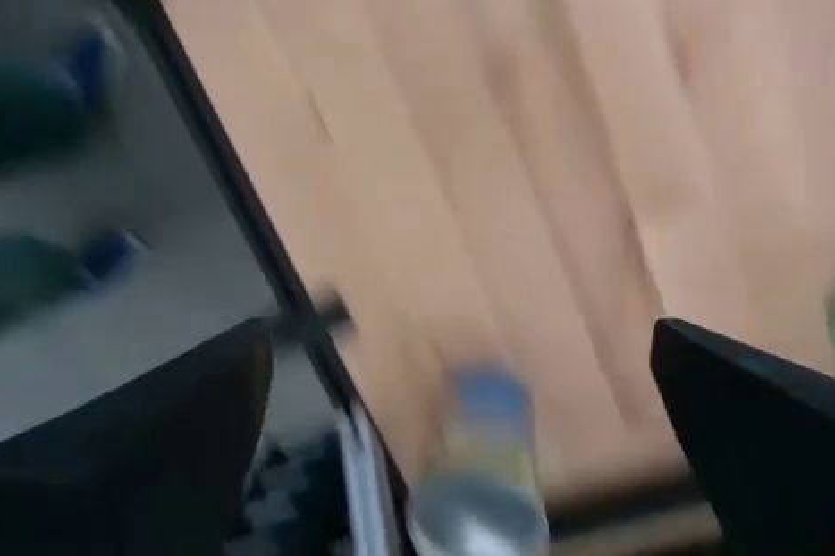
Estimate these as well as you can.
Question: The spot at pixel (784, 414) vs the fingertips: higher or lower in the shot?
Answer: lower

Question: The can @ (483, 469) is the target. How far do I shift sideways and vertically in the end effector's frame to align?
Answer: right by 21 mm, down by 138 mm

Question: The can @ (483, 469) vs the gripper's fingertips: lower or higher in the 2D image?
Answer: lower

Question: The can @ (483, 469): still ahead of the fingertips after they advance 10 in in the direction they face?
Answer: no

